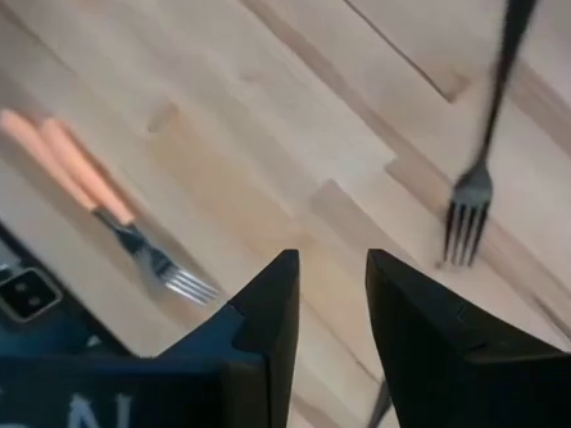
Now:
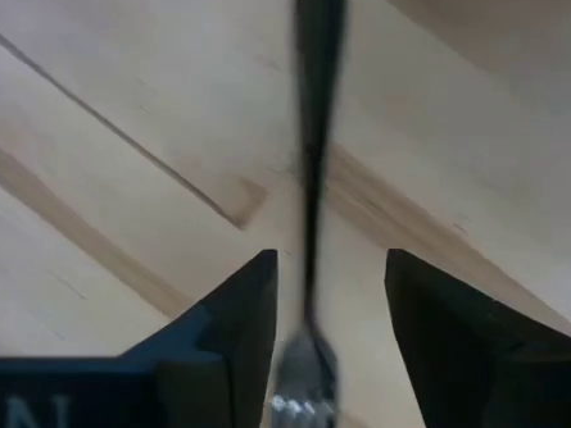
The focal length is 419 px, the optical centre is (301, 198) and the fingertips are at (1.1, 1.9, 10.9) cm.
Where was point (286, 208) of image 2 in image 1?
[481, 93]
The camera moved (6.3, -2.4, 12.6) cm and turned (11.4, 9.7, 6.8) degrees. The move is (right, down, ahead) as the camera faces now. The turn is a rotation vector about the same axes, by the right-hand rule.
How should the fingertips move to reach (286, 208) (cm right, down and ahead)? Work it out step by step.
Same point in image 1: (481, 93)
Lens distortion: small
Without the rotation = (481, 93) rotated by (-11.4, -9.7, -6.8) degrees = (390, 167)
Parallax in x = 390 − 286 = 104 px
Pixels from centre = 390 − 301 = 89 px
Depth = (focal length × move right − pixels from centre × move ahead) ÷ parallax = (419 × 6.3 − 89 × 12.6) ÷ 104 = (2639.7 − 1121.4) ÷ 104 = 1518.3 ÷ 104 = 14.6 cm
Right of the camera = (x − centre x) × depth ÷ focal length = (286 − 301) × 14.6 ÷ 419 = -0.5 cm
Down from the camera = (y − centre y) × depth ÷ focal length = (208 − 198) × 14.6 ÷ 419 = 0.3 cm
Offset = (right, down, depth) − fingertips = (-0.5, 0.3, 14.6) − (1.1, 1.9, 10.9) = (-1.6, -1.6, 3.7) cm
Is that point where the fingertips would close? no
